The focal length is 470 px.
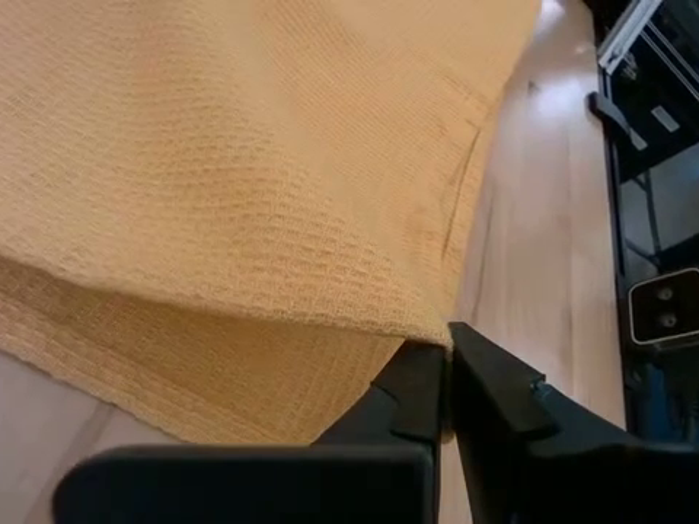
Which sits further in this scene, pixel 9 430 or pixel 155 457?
pixel 9 430

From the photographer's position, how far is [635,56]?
529 millimetres

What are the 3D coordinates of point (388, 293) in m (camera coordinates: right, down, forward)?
(0.009, 0.007, 0.105)

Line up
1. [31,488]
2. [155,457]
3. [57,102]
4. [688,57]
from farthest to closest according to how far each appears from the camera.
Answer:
[688,57], [57,102], [31,488], [155,457]

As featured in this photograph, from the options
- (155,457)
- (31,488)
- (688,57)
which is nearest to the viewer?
(155,457)

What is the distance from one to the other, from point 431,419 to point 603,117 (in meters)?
0.42

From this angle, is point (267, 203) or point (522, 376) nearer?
point (522, 376)

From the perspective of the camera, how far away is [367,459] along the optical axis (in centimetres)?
3.5

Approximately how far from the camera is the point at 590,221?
0.31 metres

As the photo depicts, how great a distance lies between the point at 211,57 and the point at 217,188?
0.171 feet

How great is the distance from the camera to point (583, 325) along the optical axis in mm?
256

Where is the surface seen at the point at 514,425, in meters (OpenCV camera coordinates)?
(0.021, 0.021, 0.059)

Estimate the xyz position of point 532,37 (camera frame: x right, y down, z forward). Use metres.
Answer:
(0.155, -0.191, 0.387)

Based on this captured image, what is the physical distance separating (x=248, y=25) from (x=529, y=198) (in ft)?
0.59

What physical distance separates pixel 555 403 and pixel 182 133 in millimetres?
119

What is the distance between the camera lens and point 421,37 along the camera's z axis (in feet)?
0.90

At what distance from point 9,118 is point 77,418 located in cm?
8.4

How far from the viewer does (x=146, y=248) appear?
0.400 feet

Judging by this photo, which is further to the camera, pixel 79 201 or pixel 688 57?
pixel 688 57

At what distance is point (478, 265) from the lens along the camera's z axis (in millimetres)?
228

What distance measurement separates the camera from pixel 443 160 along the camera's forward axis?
236 mm

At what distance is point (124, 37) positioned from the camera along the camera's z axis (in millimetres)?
162

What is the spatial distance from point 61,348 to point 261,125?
0.08m
